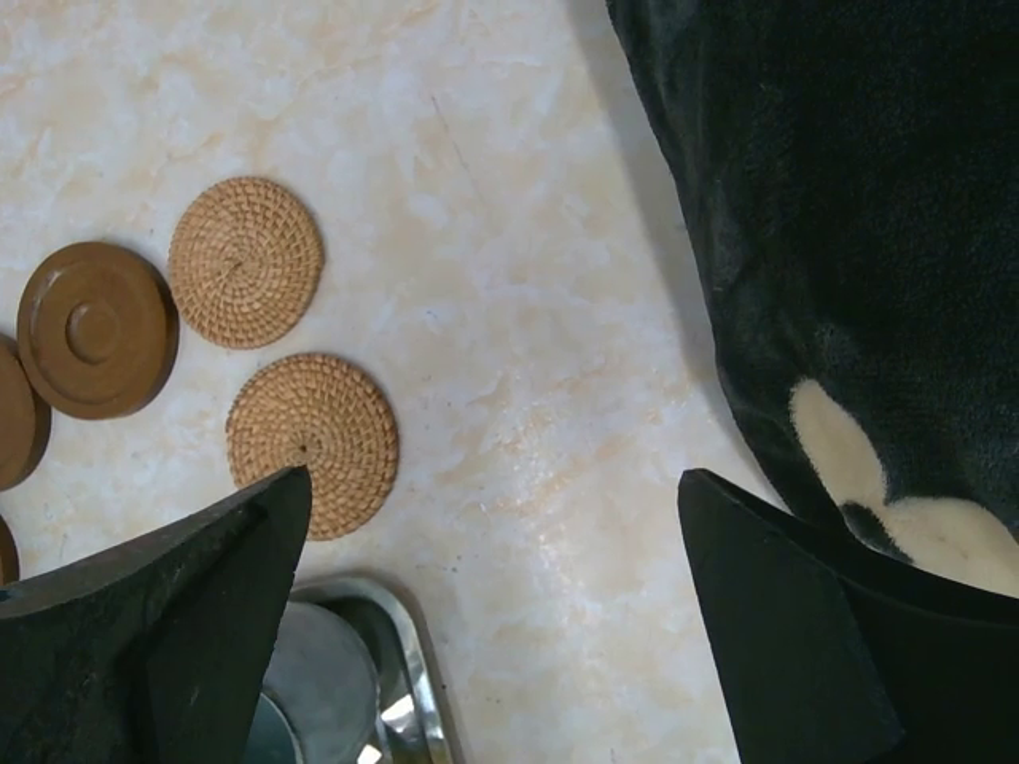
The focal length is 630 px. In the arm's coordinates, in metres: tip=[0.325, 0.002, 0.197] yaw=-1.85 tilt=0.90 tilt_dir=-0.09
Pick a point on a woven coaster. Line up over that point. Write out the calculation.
Woven coaster: pixel (309, 409)
Going straight down, the gripper lands at: (576, 427)
Error right in the image ≈ -0.151 m
Error up in the image ≈ 0.008 m
Image right, in the arm's axes = (cos(yaw), sin(yaw)) = (cos(-1.85), sin(-1.85)) = (-0.276, -0.961)
Image up, in the arm's axes = (-sin(yaw), cos(yaw)) = (0.961, -0.276)
Move = error right × image right + error up × image up = -0.151 × (-0.276, -0.961) + 0.008 × (0.961, -0.276) = (0.049, 0.143) m
New position = tip + move = (0.325, 0.002) + (0.049, 0.143) = (0.374, 0.145) m
Distance to move = √(0.049² + 0.143²) = 0.151 m
Already lined up (within 0.02 m)? 0.151 ≥ 0.02, so no
